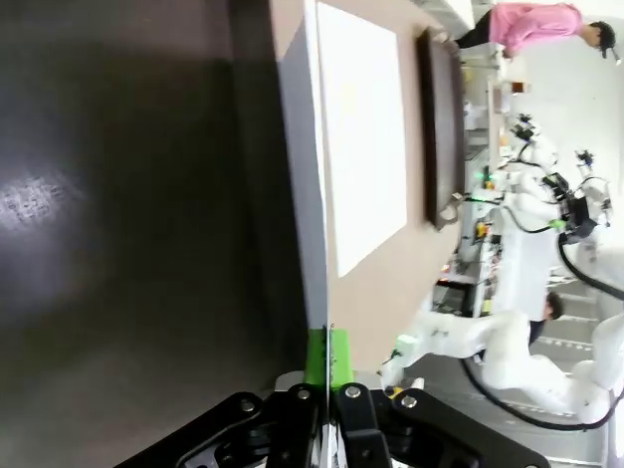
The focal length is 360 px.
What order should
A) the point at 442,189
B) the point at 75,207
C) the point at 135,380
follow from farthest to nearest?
1. the point at 442,189
2. the point at 135,380
3. the point at 75,207

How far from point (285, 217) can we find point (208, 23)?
0.150 metres

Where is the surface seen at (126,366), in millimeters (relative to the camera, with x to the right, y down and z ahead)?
(-110, 79, 185)

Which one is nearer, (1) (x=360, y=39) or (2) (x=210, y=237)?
(2) (x=210, y=237)

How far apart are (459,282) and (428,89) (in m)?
2.388

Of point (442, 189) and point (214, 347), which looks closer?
point (214, 347)

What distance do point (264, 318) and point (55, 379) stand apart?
0.576ft

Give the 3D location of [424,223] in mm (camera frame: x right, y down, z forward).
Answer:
(215, -20, 666)

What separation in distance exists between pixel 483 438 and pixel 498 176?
9.073 ft

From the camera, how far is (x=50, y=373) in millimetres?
143

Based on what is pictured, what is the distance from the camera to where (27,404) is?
0.129 meters

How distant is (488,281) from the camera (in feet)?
7.668

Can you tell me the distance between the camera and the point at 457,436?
0.082 meters

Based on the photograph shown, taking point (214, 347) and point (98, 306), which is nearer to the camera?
point (98, 306)

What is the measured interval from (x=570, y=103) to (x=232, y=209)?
5.477 metres

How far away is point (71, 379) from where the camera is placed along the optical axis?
6.04 inches

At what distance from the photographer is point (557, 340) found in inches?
152.86

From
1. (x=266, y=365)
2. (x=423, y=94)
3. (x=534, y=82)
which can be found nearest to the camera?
(x=266, y=365)

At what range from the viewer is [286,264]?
28.2 cm

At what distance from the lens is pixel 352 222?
1.357 feet

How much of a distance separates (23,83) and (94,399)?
0.567 feet

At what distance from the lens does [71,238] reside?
0.152 m

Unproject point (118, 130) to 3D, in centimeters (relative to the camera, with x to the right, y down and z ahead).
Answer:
(-10.3, -5.5, 16.8)
